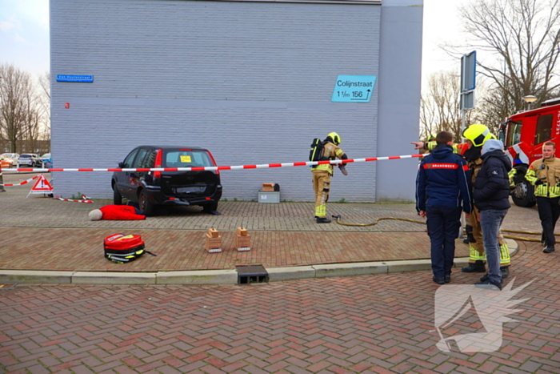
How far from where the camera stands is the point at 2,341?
13.1 feet

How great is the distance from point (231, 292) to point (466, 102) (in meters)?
5.61

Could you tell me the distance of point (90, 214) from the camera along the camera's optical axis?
9.73m

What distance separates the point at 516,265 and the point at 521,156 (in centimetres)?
877

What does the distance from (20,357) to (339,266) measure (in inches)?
160

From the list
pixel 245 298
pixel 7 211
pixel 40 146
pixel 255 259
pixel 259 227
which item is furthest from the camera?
pixel 40 146

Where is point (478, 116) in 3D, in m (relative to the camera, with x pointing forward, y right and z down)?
(34.19, 14.59, -5.19)

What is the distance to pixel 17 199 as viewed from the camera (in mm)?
13883

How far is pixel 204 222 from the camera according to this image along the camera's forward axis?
9.77 meters

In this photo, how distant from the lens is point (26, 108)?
5491 cm

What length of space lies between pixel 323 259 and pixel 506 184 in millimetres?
2677

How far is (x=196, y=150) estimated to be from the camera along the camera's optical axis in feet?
35.4

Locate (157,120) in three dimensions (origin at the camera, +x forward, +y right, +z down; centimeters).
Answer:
(1392, -368, -199)

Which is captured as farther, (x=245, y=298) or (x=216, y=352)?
(x=245, y=298)

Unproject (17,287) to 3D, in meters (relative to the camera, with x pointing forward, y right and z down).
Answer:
(5.76, -3.26, 1.25)

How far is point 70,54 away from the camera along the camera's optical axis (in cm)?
1380

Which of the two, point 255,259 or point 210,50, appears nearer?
point 255,259

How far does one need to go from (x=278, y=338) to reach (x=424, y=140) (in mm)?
5990

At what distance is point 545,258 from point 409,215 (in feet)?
14.7

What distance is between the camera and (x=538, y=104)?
29469 millimetres

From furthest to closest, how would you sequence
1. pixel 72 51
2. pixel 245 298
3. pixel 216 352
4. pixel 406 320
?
1. pixel 72 51
2. pixel 245 298
3. pixel 406 320
4. pixel 216 352

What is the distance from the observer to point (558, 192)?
24.7 ft

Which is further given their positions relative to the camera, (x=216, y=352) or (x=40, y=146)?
(x=40, y=146)
